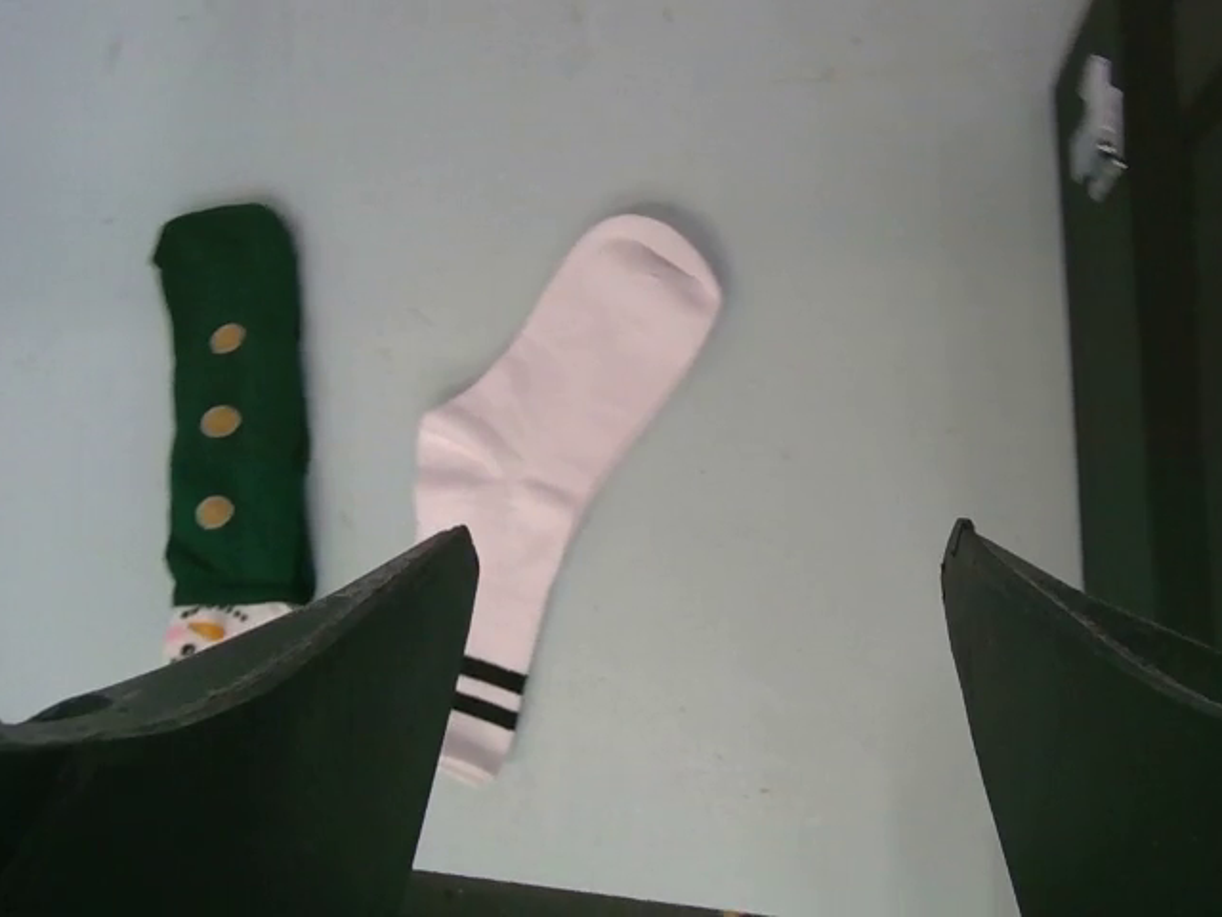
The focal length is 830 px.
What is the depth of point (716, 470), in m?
0.390
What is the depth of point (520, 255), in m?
0.417
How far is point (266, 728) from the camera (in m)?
0.080
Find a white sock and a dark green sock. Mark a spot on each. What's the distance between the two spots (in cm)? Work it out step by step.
White sock: at (520, 447), depth ≈ 39.9 cm
Dark green sock: at (228, 258), depth ≈ 43.6 cm
Gap across the image ≈ 19.4 cm
Depth gap = 43.6 - 39.9 = 3.7 cm
Total distance = √(gap across the image² + depth gap²) = √(19.4² + 3.7²) = 19.7 cm
